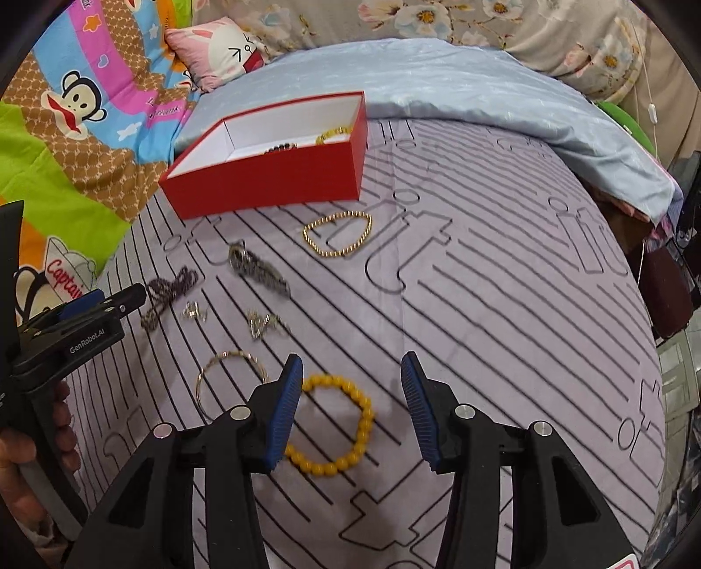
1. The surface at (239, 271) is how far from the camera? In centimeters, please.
22.3 cm
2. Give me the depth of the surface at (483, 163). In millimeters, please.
275 mm
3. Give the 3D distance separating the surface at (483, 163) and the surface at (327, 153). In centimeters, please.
19.7 cm
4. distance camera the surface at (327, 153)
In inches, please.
8.3 in
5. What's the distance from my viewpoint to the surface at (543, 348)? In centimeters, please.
15.5 cm
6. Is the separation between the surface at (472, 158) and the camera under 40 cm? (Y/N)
Y
